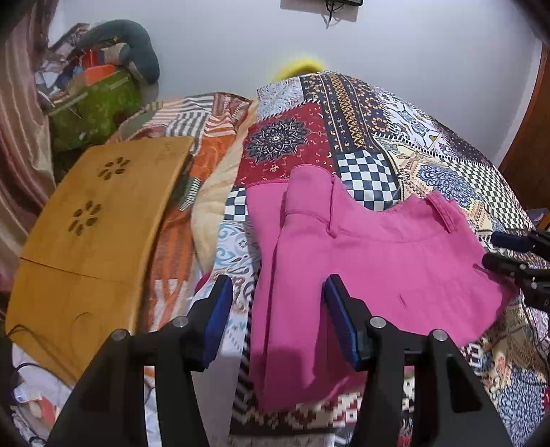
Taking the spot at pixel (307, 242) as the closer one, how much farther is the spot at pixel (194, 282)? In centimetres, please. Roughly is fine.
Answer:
15 centimetres
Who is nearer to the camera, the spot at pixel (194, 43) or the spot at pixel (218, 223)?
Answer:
the spot at pixel (218, 223)
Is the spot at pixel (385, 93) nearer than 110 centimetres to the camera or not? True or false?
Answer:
true
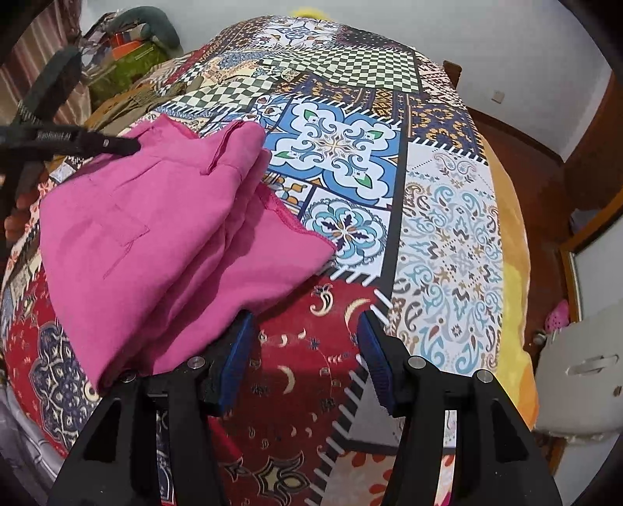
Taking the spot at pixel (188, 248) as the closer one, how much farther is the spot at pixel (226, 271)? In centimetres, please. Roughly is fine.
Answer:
2 centimetres
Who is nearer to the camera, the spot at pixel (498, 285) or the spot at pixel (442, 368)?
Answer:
the spot at pixel (442, 368)
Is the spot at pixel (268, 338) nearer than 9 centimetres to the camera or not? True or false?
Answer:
false
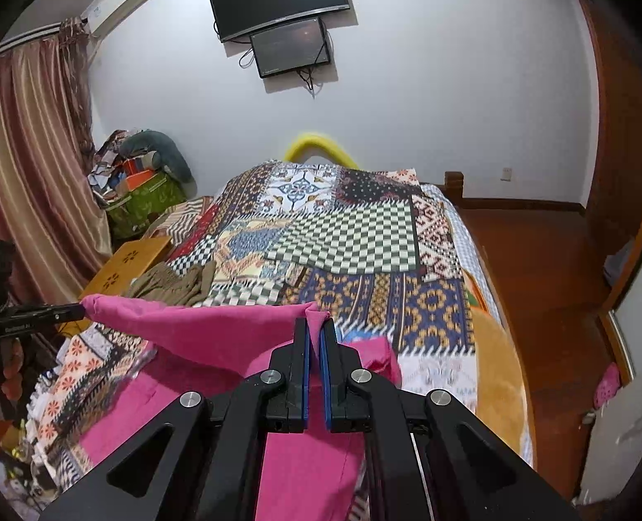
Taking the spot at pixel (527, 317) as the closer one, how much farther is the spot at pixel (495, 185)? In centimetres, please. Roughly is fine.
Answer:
50 centimetres
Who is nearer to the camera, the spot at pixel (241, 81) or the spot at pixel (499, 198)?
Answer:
the spot at pixel (241, 81)
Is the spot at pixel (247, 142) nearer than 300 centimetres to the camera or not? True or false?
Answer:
true
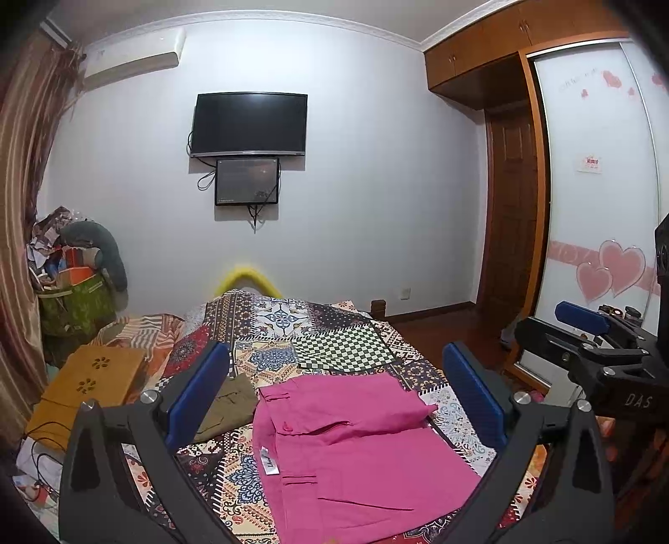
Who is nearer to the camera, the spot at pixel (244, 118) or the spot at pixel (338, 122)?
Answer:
the spot at pixel (244, 118)
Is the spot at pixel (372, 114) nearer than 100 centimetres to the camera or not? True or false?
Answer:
false
